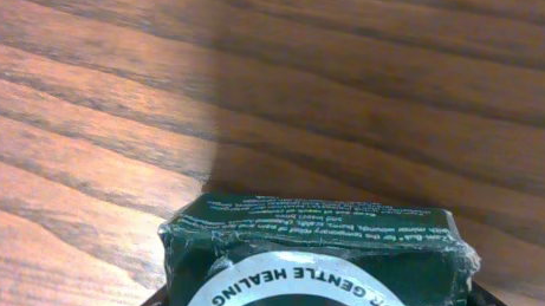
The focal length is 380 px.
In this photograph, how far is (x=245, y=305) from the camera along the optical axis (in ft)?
0.24

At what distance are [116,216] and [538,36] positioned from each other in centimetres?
11.5

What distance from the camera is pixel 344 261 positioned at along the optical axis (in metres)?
0.07

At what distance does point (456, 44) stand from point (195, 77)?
0.204 feet

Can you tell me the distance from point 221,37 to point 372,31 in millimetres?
36

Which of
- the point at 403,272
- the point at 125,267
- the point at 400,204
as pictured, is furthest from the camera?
the point at 125,267

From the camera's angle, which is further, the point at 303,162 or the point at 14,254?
the point at 14,254

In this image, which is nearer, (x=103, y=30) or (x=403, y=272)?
(x=403, y=272)

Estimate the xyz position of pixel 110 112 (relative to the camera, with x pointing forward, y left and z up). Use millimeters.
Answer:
(106, 43, 11)

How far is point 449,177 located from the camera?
89 mm

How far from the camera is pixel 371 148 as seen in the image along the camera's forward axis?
3.61 inches

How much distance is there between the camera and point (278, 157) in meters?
0.10

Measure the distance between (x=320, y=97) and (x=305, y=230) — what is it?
1.32 inches

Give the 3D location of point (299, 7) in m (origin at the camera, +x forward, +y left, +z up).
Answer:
(0.090, -0.007, 0.034)

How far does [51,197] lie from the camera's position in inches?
4.53

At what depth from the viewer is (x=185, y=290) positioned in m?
0.08

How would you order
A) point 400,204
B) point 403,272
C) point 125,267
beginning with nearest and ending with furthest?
point 403,272, point 400,204, point 125,267

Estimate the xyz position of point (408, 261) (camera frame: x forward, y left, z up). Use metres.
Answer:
(0.069, -0.025, -0.020)

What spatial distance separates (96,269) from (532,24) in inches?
5.14

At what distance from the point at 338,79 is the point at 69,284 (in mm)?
101

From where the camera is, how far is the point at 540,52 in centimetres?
8.0

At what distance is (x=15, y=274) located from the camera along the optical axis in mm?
124

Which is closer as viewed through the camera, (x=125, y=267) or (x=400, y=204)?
(x=400, y=204)
